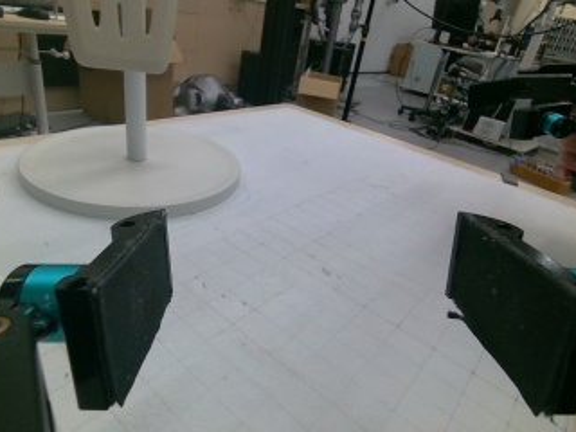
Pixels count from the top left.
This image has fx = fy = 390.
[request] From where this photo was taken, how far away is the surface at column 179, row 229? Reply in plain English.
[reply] The surface at column 179, row 229 is at a depth of 311 mm.
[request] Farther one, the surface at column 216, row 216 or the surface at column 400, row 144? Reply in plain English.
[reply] Of the surface at column 216, row 216 and the surface at column 400, row 144, the camera is farther from the surface at column 400, row 144.
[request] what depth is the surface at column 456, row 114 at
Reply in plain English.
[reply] The surface at column 456, row 114 sits 3633 mm from the camera.
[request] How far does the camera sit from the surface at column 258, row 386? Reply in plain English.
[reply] The depth at the surface at column 258, row 386 is 197 mm.
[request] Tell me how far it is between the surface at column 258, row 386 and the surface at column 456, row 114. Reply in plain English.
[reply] The surface at column 258, row 386 and the surface at column 456, row 114 are 3905 mm apart.
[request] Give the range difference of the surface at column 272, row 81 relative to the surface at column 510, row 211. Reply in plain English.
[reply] The additional distance from the camera to the surface at column 272, row 81, beyond the surface at column 510, row 211, is 1672 mm.
